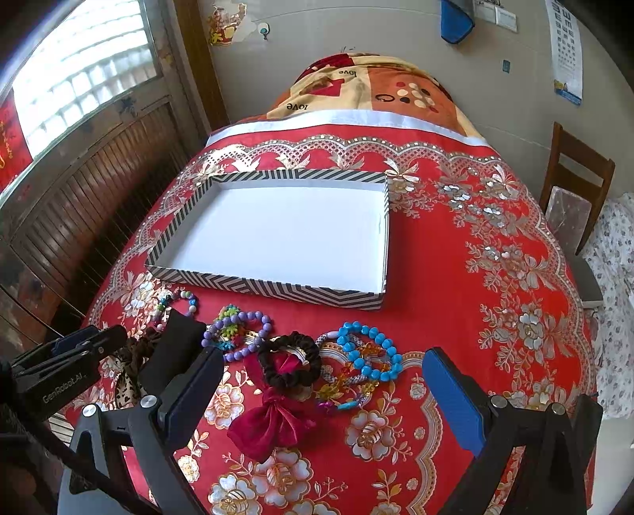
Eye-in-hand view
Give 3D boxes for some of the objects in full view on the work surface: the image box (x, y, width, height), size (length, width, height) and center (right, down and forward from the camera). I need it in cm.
1. striped white box: [145, 169, 244, 141]; [34.2, 24.0, 3.9]; [-7.4, -5.4, 34.3] cm

